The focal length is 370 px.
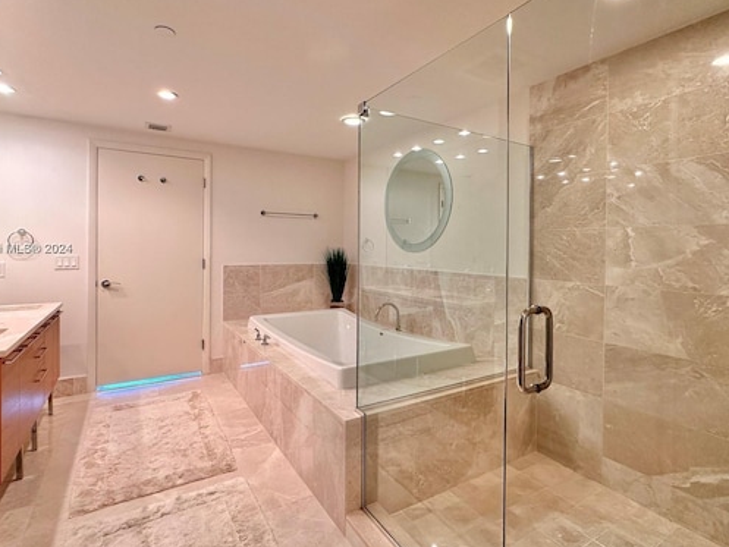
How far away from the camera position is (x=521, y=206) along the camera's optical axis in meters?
2.25

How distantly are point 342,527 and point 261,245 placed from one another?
2.73 m

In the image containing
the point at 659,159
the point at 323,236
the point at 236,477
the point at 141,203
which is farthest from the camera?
the point at 323,236

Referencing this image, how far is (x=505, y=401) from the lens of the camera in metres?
2.09

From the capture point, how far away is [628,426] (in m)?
1.95

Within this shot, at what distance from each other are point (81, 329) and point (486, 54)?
143 inches

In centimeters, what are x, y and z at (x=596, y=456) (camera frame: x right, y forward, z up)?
(124, 208, -97)

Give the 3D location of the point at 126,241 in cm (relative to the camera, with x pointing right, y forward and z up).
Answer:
(-212, 318, 30)

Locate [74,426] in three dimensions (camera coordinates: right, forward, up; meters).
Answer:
(-2.03, 2.57, -1.05)

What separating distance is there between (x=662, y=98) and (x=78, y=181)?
13.2 ft

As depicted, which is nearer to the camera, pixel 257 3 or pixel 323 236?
pixel 257 3

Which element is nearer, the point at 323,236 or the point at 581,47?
the point at 581,47

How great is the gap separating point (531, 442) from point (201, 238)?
3165 millimetres

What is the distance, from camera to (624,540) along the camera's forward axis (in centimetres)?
170

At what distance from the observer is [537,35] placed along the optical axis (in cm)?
171

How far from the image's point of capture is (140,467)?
213 cm

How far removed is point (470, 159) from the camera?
235 centimetres

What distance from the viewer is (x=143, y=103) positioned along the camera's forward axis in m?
2.50

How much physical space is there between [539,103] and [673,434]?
184 cm

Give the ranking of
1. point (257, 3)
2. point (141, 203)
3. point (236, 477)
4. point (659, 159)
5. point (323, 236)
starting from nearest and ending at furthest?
1. point (257, 3)
2. point (659, 159)
3. point (236, 477)
4. point (141, 203)
5. point (323, 236)

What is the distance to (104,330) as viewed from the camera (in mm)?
3144

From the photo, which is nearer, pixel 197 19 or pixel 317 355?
pixel 197 19

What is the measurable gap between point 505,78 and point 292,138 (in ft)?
6.63
